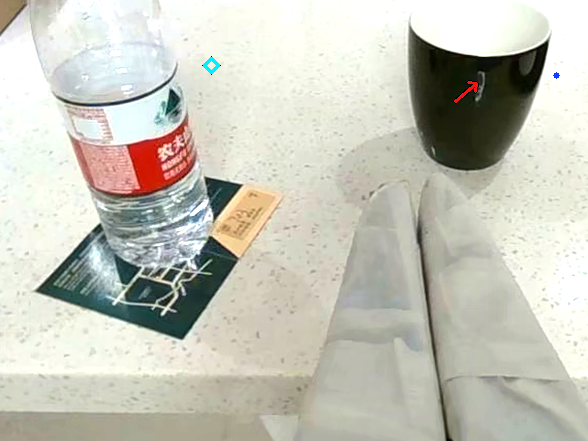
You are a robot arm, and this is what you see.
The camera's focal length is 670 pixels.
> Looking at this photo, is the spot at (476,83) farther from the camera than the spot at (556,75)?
no
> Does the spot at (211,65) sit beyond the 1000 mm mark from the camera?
no
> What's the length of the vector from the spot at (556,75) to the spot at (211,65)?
293 mm
